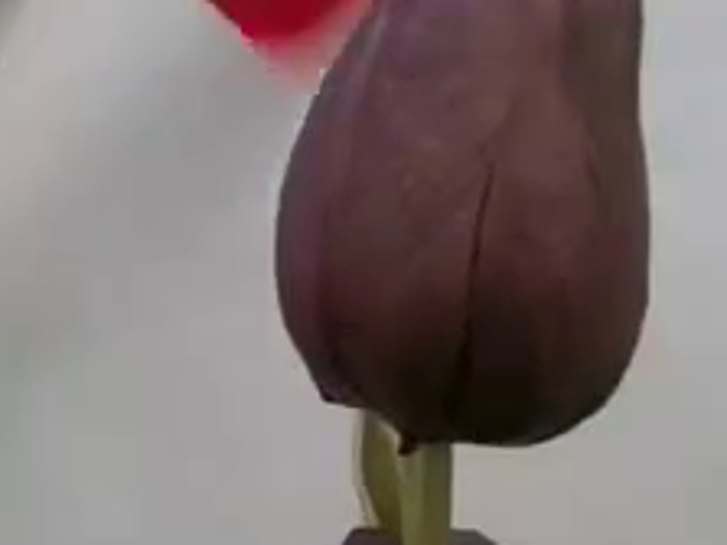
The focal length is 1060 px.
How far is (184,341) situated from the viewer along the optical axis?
0.290 metres

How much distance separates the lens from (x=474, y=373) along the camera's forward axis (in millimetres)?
87

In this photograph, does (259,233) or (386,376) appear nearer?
(386,376)

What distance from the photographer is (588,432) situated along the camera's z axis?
212 mm

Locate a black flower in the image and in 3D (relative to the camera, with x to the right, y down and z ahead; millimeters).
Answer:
[467, 171], at (8, -8, 87)

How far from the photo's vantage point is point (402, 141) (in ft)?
0.290

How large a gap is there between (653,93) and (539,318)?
166 millimetres

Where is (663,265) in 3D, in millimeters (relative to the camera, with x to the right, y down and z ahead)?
(61, -1, 219)

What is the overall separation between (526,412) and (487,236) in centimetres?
1.6

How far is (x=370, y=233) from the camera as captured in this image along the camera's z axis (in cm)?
8.8

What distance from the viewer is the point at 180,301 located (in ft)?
0.977

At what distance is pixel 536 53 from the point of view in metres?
0.090

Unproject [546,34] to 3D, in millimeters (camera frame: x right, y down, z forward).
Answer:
(15, -19, 90)

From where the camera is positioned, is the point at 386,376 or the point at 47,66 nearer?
the point at 386,376

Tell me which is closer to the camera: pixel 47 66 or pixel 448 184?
pixel 448 184

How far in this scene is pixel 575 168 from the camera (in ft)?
0.291

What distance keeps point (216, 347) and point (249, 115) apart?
74 millimetres

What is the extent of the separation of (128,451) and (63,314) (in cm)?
6.2
